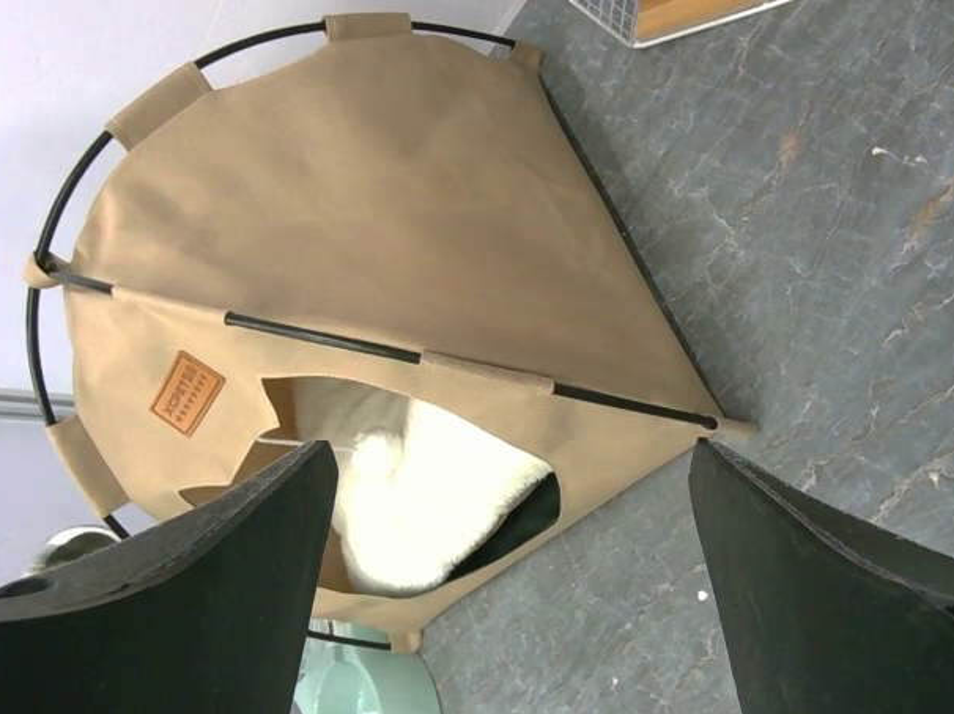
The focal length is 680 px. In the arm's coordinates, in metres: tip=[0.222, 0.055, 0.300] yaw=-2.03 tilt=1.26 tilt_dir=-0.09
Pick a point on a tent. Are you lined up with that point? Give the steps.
Tent: at (377, 220)
Spot straight below the gripper: (946, 487)
Error right in the picture ~ -0.255 m
Error up in the picture ~ 0.177 m
Picture right, in the arm's axes = (cos(yaw), sin(yaw)) = (cos(-2.03), sin(-2.03)) = (-0.443, -0.896)
Picture up, in the arm's axes = (-sin(yaw), cos(yaw)) = (0.896, -0.443)
Move = error right * picture right + error up * picture up = -0.255 * (-0.443, -0.896) + 0.177 * (0.896, -0.443) = (0.272, 0.150) m
Target = tip + move = (0.222, 0.055) + (0.272, 0.150) = (0.494, 0.205) m
Distance to move = sqrt(0.272**2 + 0.150**2) = 0.311 m
Lined up (within 0.02 m)? 0.311 >= 0.02, so no
